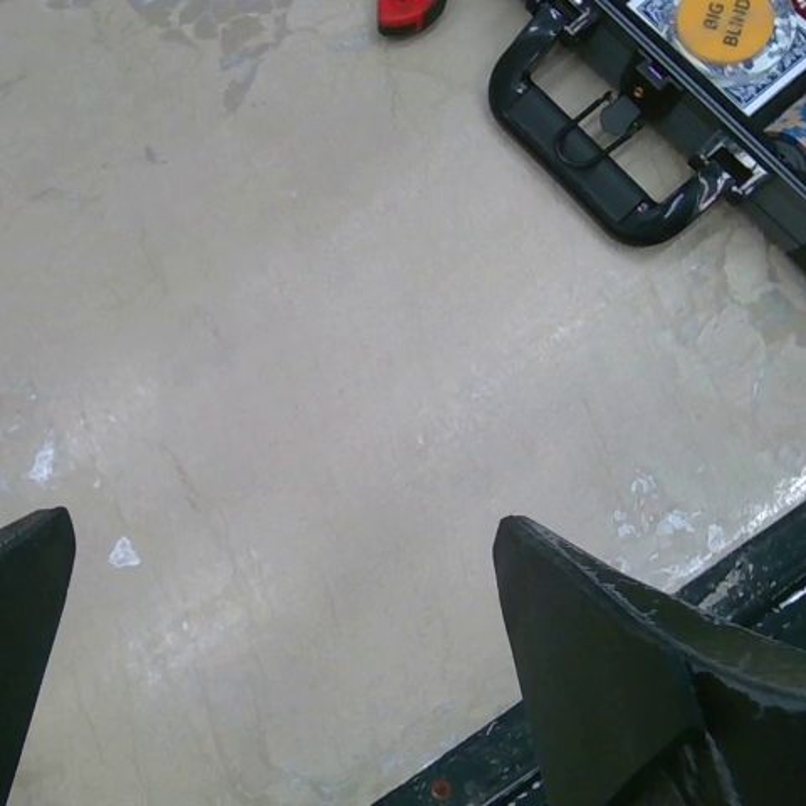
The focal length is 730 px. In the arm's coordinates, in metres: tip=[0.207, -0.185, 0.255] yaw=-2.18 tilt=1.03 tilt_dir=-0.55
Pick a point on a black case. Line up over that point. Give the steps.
Black case: pixel (667, 99)
Going straight down, the gripper lands at: (352, 538)
Gap right in the image ≈ 0.167 m
Gap up in the image ≈ 0.222 m
Image right, in the arm's axes = (cos(yaw), sin(yaw)) = (cos(-2.18), sin(-2.18)) = (-0.572, -0.820)
Image up, in the arm's axes = (-sin(yaw), cos(yaw)) = (0.820, -0.572)
Move = gap right * image right + gap up * image up = 0.167 * (-0.572, -0.820) + 0.222 * (0.820, -0.572) = (0.087, -0.264) m
New position = tip + move = (0.207, -0.185) + (0.087, -0.264) = (0.294, -0.449) m
Distance to move = sqrt(0.087^2 + (-0.264)^2) = 0.278 m
Lined up to begin with (within 0.02 m)? 0.278 >= 0.02, so no
